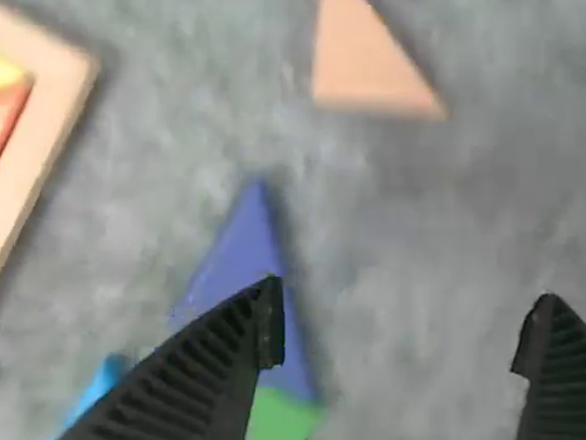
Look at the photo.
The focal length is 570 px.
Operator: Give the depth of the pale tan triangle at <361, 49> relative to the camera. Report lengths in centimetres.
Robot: 14.4 cm
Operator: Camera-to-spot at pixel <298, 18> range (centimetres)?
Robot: 14.5 cm
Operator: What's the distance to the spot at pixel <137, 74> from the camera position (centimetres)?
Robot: 14.9 cm
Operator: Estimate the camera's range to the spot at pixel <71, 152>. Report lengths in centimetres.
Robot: 15.5 cm
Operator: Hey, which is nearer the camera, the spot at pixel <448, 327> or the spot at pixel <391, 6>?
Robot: The spot at pixel <391, 6>
